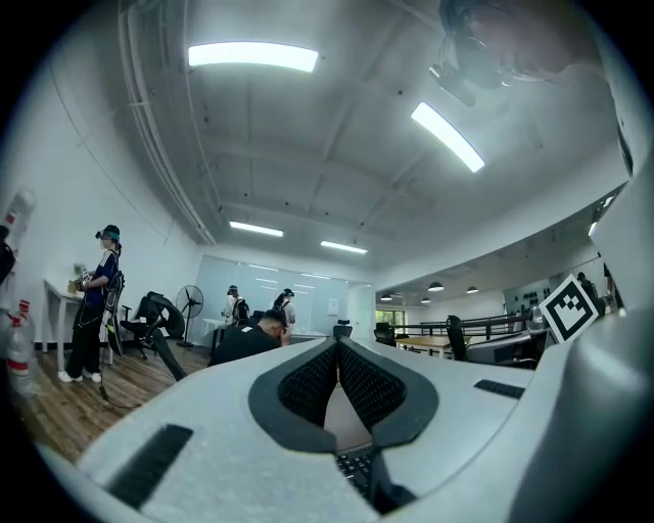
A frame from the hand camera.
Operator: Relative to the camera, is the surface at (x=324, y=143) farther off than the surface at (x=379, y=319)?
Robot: No.
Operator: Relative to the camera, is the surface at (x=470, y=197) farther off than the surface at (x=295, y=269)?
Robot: No.
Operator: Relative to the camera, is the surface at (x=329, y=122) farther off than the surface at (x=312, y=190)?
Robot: No.
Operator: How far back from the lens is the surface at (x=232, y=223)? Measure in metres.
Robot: 3.03 m from the camera.
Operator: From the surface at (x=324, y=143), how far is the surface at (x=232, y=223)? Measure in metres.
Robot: The distance is about 2.50 m.
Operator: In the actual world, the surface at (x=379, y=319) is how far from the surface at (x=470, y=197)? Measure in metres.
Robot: Looks like 5.22 m.
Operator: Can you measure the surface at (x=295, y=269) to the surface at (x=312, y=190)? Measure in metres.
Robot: Looks like 2.24 m.
